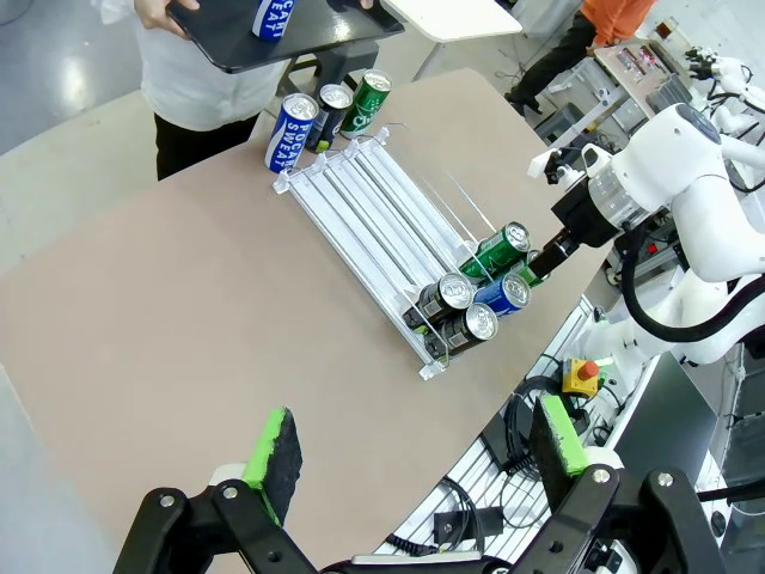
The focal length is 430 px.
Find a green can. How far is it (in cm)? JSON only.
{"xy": [508, 245], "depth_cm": 61.9}
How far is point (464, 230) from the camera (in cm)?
77.9
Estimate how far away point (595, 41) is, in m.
1.867
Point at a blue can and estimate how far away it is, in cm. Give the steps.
Position in the image: (508, 293)
Edges: (494, 281), (513, 313)
Apparent size = √((513 − 494)² + (313 − 281)²) = 37 px
Actual size ≈ 5.2 cm
Distance from the camera = focal length × actual size ÷ apparent size = 430 × 5.2 ÷ 37 = 60.4 cm
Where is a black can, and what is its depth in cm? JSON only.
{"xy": [336, 98], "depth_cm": 61.6}
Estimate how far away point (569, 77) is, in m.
2.992
